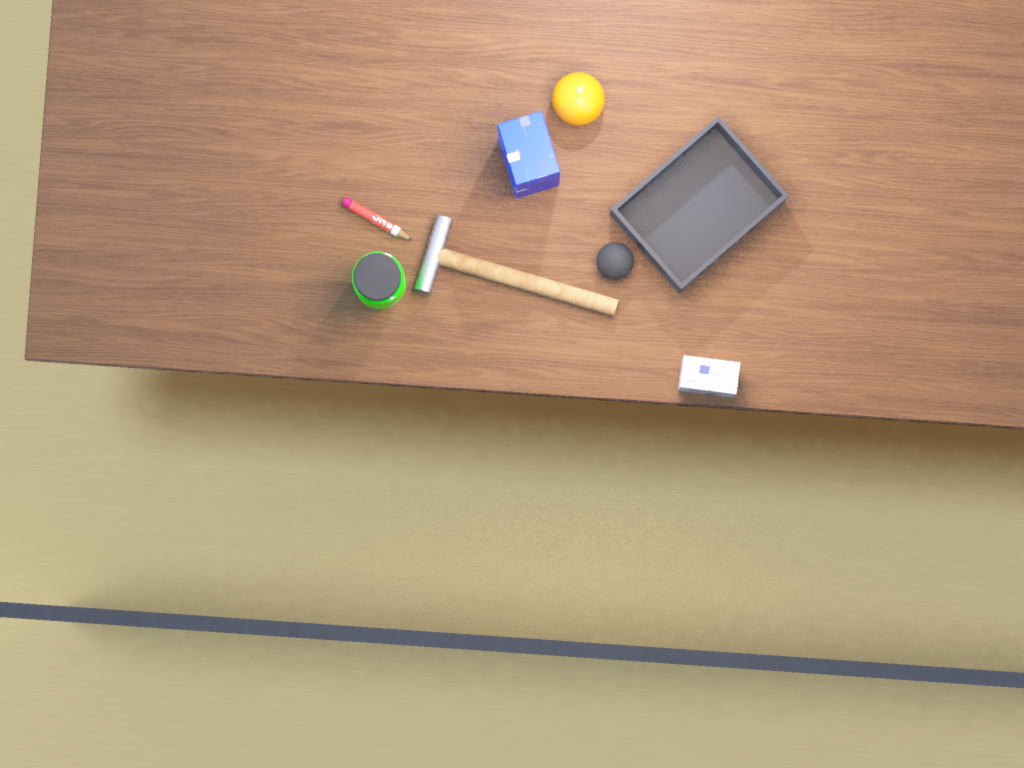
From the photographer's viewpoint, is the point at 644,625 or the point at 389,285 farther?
the point at 644,625

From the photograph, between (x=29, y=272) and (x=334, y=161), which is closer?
(x=334, y=161)

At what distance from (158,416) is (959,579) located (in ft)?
4.38

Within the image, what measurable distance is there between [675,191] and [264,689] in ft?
4.06

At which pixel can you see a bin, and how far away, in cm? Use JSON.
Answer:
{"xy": [698, 204], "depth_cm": 539.2}

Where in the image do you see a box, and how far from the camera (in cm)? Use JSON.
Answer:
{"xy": [709, 376], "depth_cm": 530.0}

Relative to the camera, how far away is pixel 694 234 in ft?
17.68

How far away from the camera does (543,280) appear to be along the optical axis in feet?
17.60

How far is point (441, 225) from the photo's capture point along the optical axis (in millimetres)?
5367

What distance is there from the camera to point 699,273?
5321mm

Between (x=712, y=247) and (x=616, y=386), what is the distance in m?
0.24

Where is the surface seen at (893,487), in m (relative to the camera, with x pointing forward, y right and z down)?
(6.135, 0.624, 0.169)

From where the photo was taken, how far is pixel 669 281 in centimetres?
537.2

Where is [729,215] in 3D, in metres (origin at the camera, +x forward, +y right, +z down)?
(5.390, 0.312, -0.242)

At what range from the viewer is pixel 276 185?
539.8 cm

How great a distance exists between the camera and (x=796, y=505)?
6133 mm

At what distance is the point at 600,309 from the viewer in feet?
17.60

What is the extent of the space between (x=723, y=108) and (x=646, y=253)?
9.58 inches
